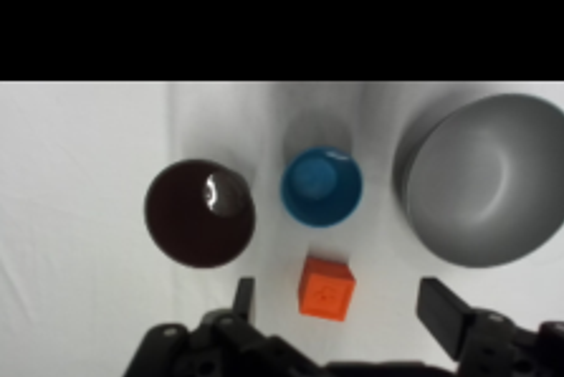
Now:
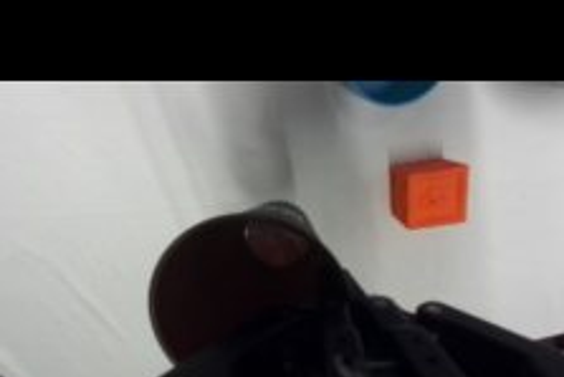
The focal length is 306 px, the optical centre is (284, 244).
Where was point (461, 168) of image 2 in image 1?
[350, 281]
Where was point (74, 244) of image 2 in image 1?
[16, 224]
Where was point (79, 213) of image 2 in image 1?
[32, 201]
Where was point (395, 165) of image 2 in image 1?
[311, 257]
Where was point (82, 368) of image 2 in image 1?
out of view
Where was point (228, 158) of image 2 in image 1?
hidden
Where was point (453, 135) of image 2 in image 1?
[359, 251]
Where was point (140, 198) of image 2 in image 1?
[93, 208]
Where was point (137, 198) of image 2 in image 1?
[91, 208]
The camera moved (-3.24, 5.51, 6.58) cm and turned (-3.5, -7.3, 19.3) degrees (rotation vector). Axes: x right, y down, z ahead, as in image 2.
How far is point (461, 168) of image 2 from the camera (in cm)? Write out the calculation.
In image 1: (350, 281)
Lens distortion: small
With the camera's turn undone = (350, 281) rotated by (3.5, 7.3, -19.3) degrees = (397, 232)
Parallax in x = 397 − 461 = -64 px
Pixels from centre = 397 − 284 = 113 px
Depth = (focal length × move right − pixels from centre × move ahead) ÷ parallax = (306 × (-3.24) − 113 × 6.58) ÷ (-64) = (-991.44 − 743.54) ÷ (-64) = -1734.98 ÷ (-64) = 27.1 cm
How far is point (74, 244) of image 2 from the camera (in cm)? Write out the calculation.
In image 1: (16, 224)
Lens distortion: small
With the camera's turn undone = (16, 224) rotated by (3.5, 7.3, -19.3) degrees = (83, 283)
Parallax in y = 283 − 244 = 39 px
Pixels from centre = 283 − 244 = 39 px
Depth = (focal length × move down − pixels from centre × move ahead) ÷ parallax = (306 × 5.51 − 39 × 6.58) ÷ 39 = (1686.06 − 256.62) ÷ 39 = 1429.44 ÷ 39 = 36.7 cm
